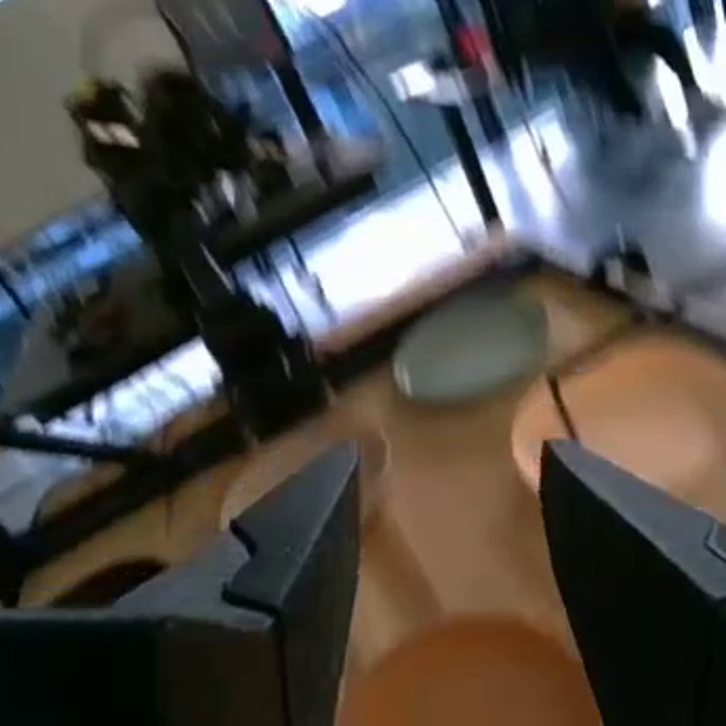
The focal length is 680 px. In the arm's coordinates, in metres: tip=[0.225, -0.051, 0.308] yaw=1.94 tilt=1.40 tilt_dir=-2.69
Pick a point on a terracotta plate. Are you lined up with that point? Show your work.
Terracotta plate: at (455, 674)
Going straight down, the gripper lands: below the image
Offset right in the image ~ -0.127 m
Offset up in the image ~ 0.193 m
Image right, in the arm's axes = (cos(yaw), sin(yaw)) = (cos(1.94), sin(1.94)) = (-0.361, 0.933)
Image up, in the arm's axes = (-sin(yaw), cos(yaw)) = (-0.933, -0.361)
Move = offset right * image right + offset up * image up = -0.127 * (-0.361, 0.933) + 0.193 * (-0.933, -0.361) = (-0.134, -0.188) m
Goal = tip + move = (0.225, -0.051) + (-0.134, -0.188) = (0.091, -0.239) m
Length of the move = sqrt((-0.134)**2 + (-0.188)**2) = 0.231 m
Lined up (within 0.02 m)? 0.231 >= 0.02, so no
